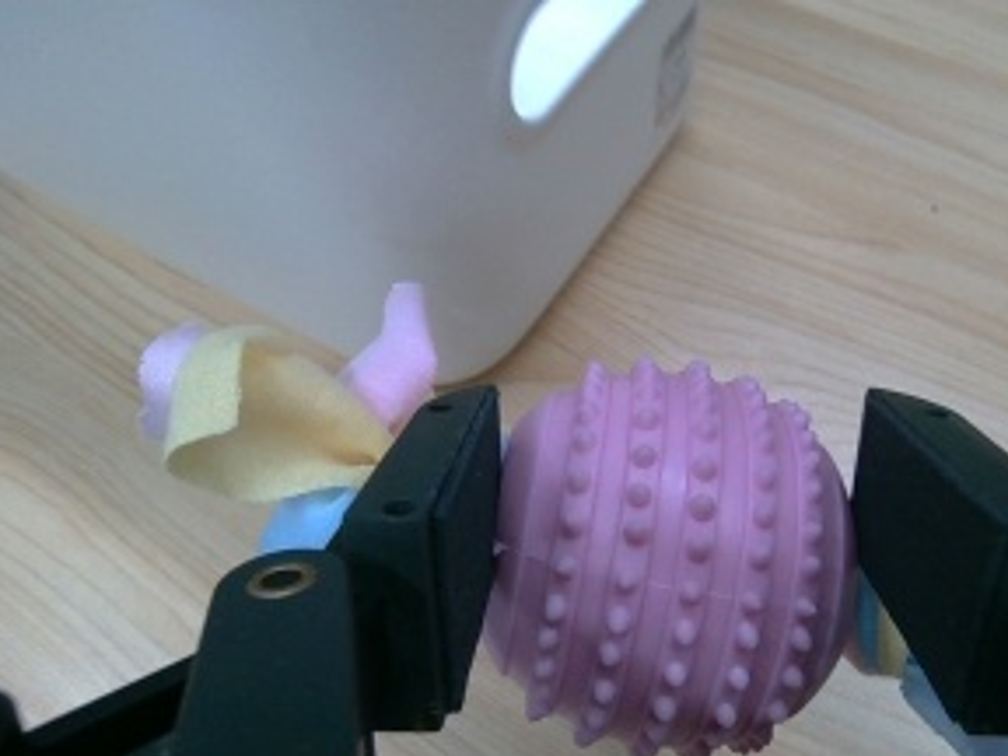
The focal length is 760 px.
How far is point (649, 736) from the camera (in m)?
0.097
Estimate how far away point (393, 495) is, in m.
0.077
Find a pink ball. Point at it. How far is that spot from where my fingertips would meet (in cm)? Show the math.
Where the fingertips would meet: pixel (677, 478), depth ~ 11.2 cm
Pink ball: pixel (666, 614), depth ~ 9.3 cm
Forward = object depth - fingertip depth = 9.3 - 11.2 = -1.9 cm
Right of the fingertips ~ -0.3 cm
Down from the fingertips ~ 1.5 cm
Distance = sqrt(forward**2 + right**2 + down**2) = sqrt((-1.9)**2 + (-0.3)**2 + 1.5**2) = 2.4 cm
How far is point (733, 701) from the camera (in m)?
0.095
